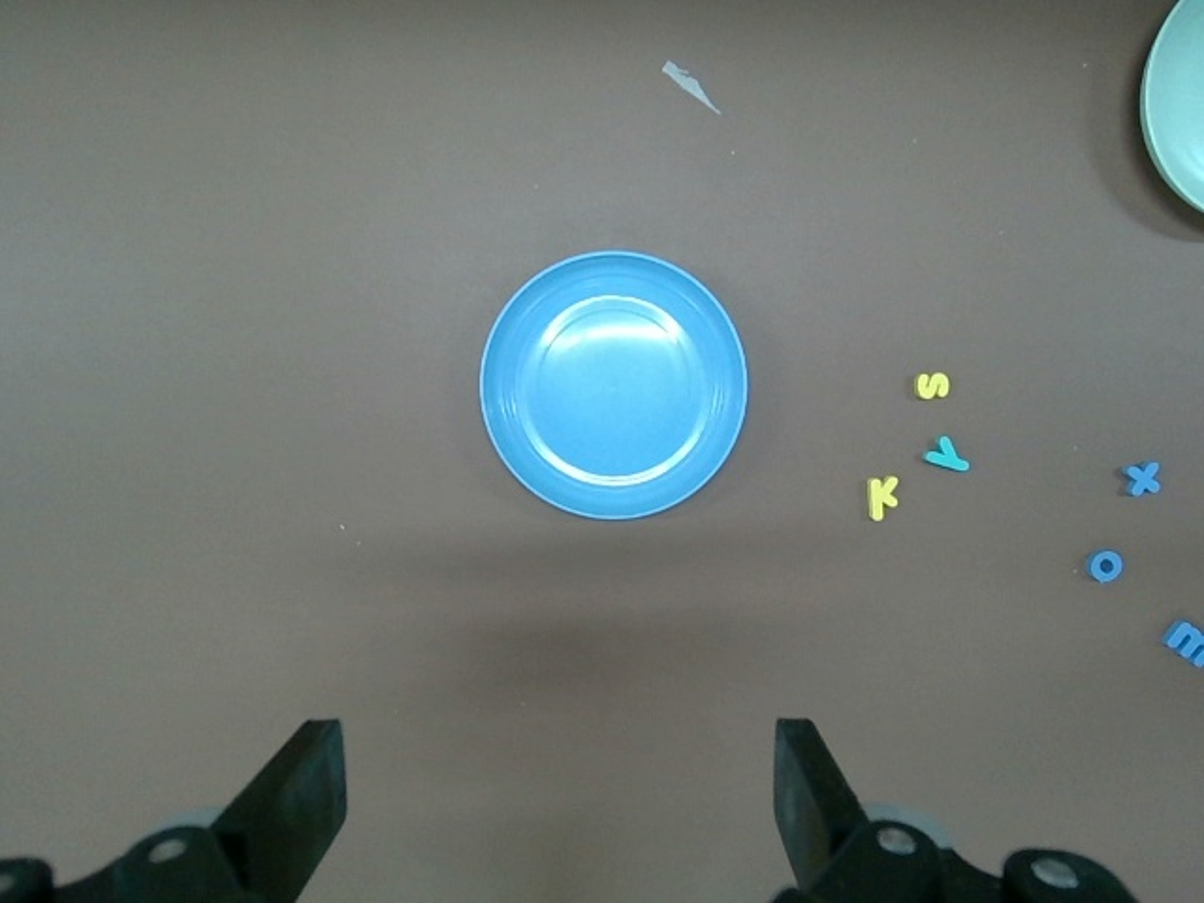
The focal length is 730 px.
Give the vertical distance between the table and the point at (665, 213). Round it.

0 in

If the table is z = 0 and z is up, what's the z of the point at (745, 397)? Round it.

1 in

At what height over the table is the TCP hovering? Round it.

16 in

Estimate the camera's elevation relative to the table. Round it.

22 in

